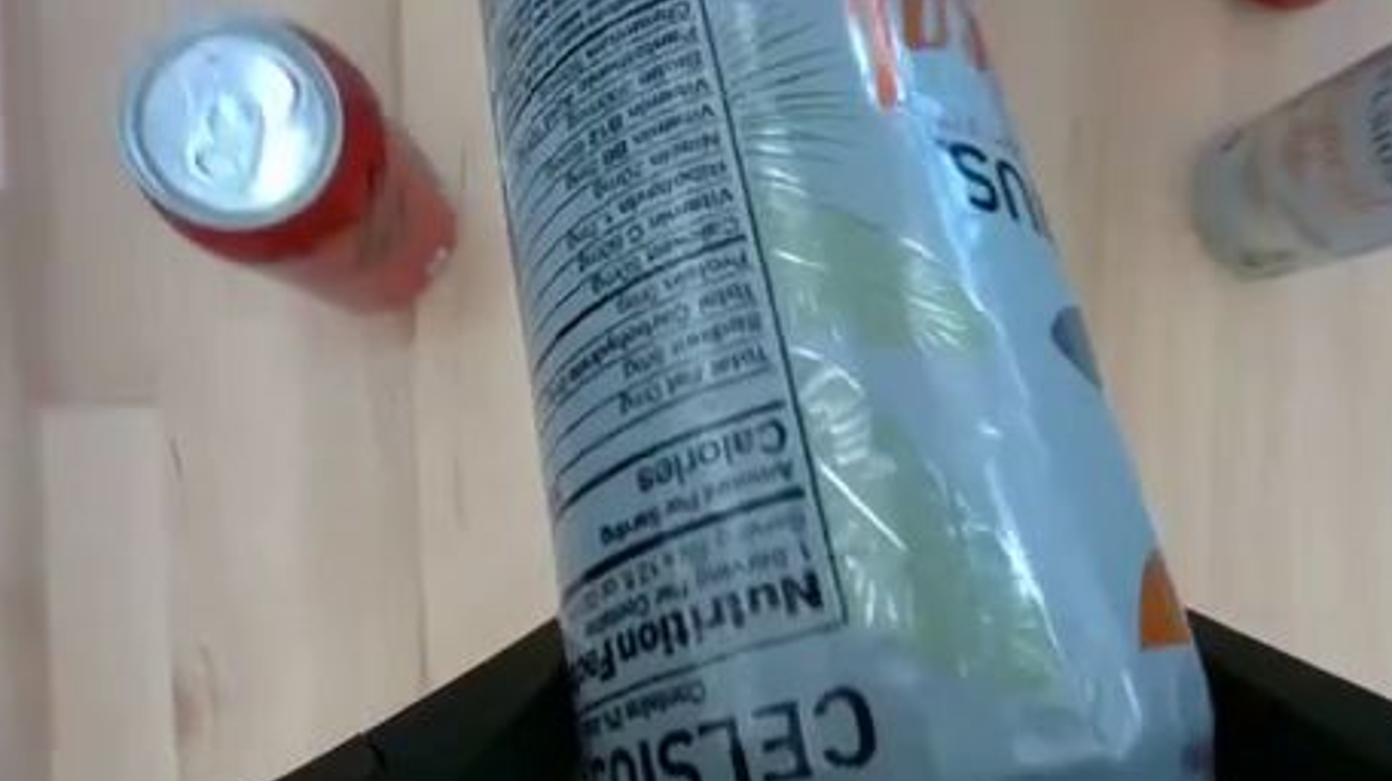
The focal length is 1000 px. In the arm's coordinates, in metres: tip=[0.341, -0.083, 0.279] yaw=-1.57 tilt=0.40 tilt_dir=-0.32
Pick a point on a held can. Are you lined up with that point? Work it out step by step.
Held can: pixel (831, 440)
Where the gripper would land: (888, 642)
Offset right in the image ~ -0.012 m
Offset up in the image ~ 0.021 m
Image right, in the arm's axes = (cos(yaw), sin(yaw)) = (cos(-1.57), sin(-1.57)) = (0.001, -1.000)
Image up, in the arm's axes = (-sin(yaw), cos(yaw)) = (1.000, 0.001)
Move = offset right * image right + offset up * image up = -0.012 * (0.001, -1.000) + 0.021 * (1.000, 0.001) = (0.021, 0.012) m
Goal = tip + move = (0.341, -0.083) + (0.021, 0.012) = (0.362, -0.071) m
Distance to move = sqrt(0.021**2 + 0.012**2) = 0.024 m
Lined up (within 0.02 m)? 0.024 >= 0.02, so no
